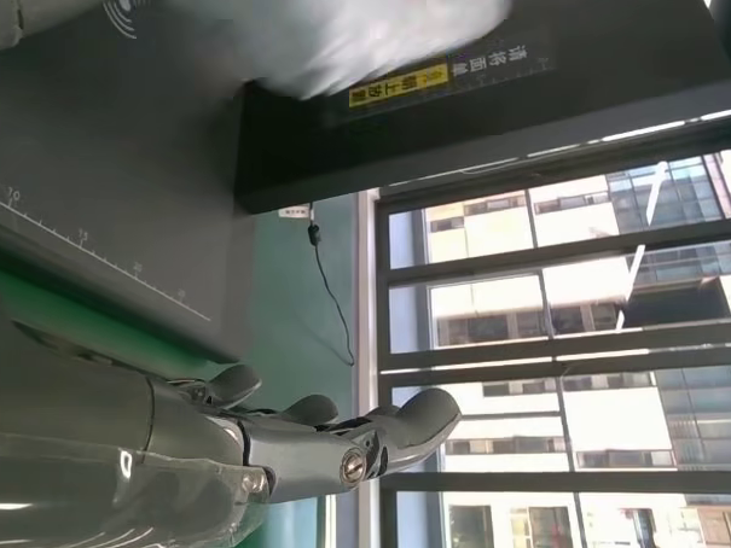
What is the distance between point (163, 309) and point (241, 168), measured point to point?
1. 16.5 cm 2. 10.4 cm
1. 16.5 cm
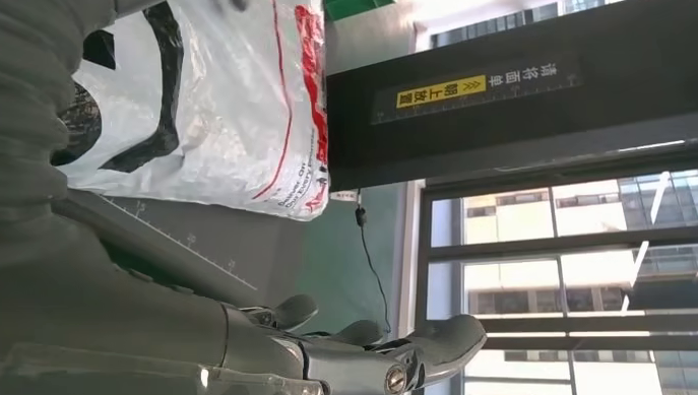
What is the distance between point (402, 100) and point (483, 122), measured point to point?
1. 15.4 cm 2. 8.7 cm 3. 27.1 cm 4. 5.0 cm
2. 8.7 cm
